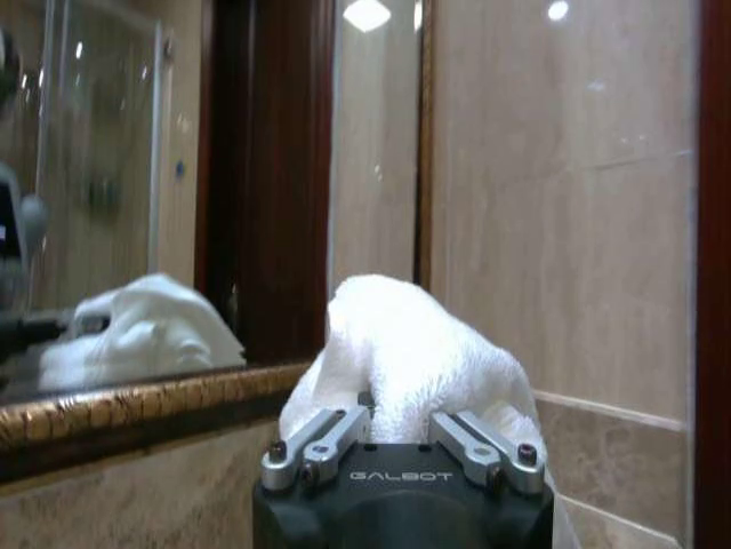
Measured in 3D, the distance from pixel (525, 291) to pixel (570, 490) is 25cm.
Measured from the camera, the farther of pixel (509, 34) and pixel (640, 299) is pixel (509, 34).
Measured from the camera, pixel (249, 291) is 143cm away.
The z-distance from the camera to pixel (262, 320) is 136cm.
The distance between the camera and pixel (115, 463) comes out to 33cm.
The camera sees pixel (525, 291) at a depth of 68cm.
The depth of pixel (570, 490) is 60cm.
